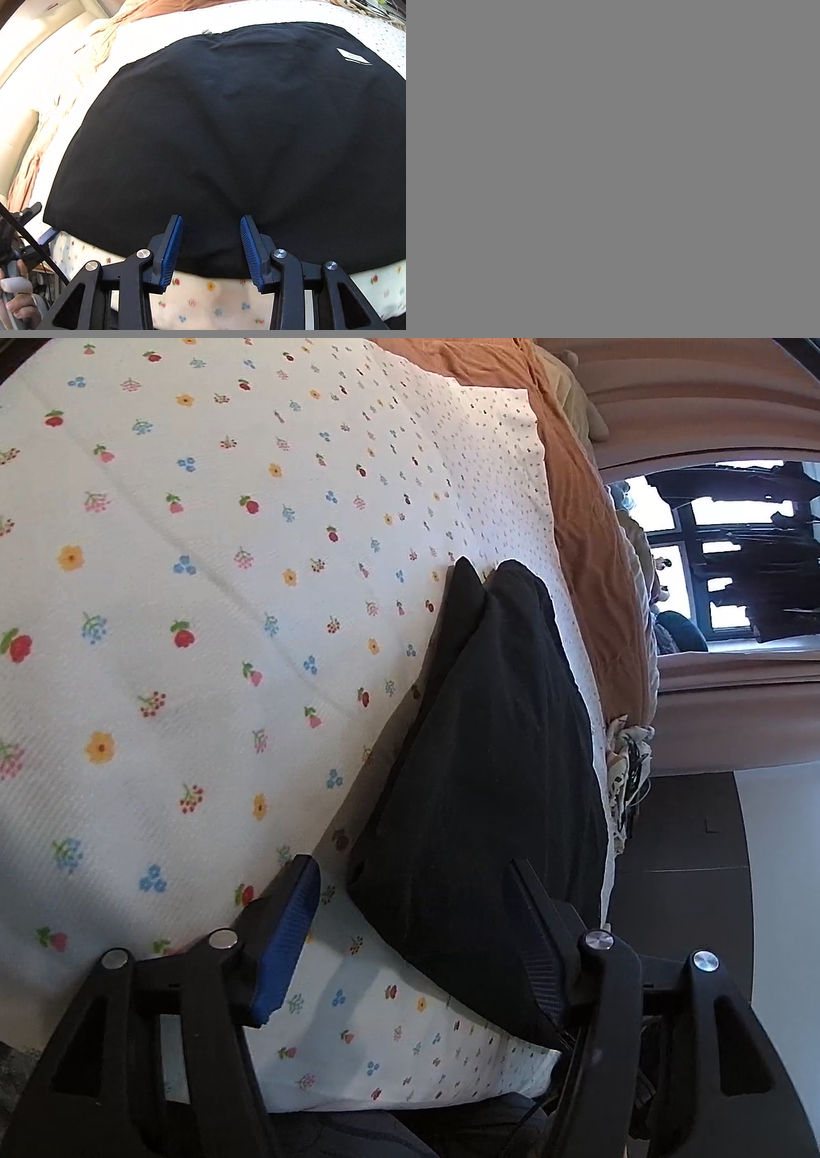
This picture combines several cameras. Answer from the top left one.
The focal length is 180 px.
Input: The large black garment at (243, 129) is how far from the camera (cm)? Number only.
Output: 15.3
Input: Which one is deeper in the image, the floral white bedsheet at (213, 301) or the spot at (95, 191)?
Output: spot at (95, 191)
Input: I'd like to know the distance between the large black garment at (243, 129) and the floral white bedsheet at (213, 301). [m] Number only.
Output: 0.142
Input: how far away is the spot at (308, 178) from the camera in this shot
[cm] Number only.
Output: 12.1
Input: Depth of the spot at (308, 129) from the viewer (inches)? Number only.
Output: 5.5
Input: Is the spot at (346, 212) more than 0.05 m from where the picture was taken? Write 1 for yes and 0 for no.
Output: 1
